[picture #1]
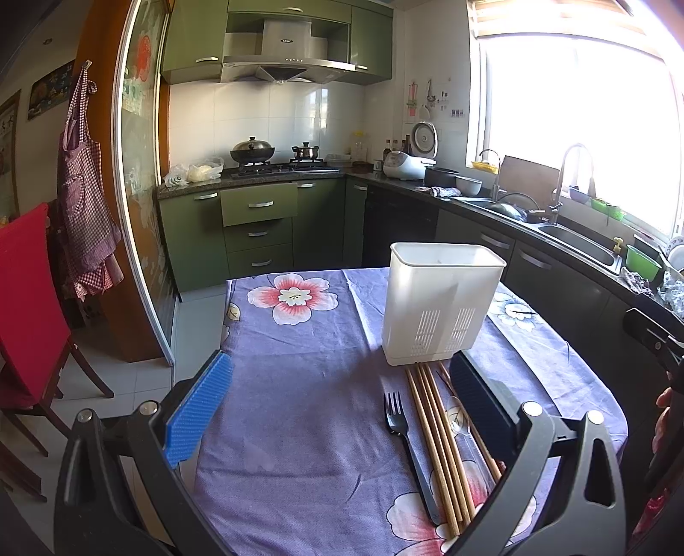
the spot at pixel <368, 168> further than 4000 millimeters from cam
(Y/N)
N
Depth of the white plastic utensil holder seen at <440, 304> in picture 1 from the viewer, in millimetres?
~294 millimeters
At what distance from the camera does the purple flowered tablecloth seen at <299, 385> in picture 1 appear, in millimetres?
~311 millimeters
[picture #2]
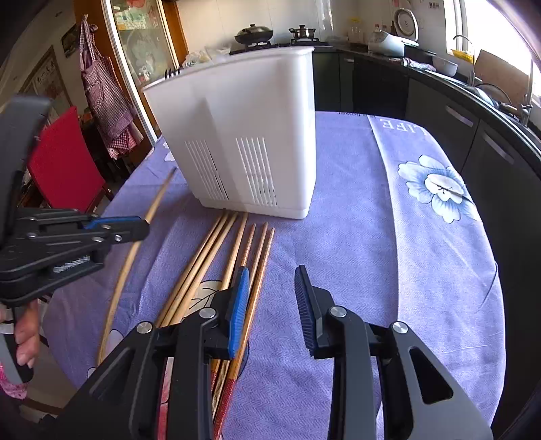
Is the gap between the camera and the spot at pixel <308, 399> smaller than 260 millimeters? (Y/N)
Y
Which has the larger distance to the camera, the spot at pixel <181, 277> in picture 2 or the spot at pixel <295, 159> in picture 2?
The spot at pixel <181, 277> in picture 2
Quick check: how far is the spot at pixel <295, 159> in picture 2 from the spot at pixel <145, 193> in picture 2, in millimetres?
~267 millimeters
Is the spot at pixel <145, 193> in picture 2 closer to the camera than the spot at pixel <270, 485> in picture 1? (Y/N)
N
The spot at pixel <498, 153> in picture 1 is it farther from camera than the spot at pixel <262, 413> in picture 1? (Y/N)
Y
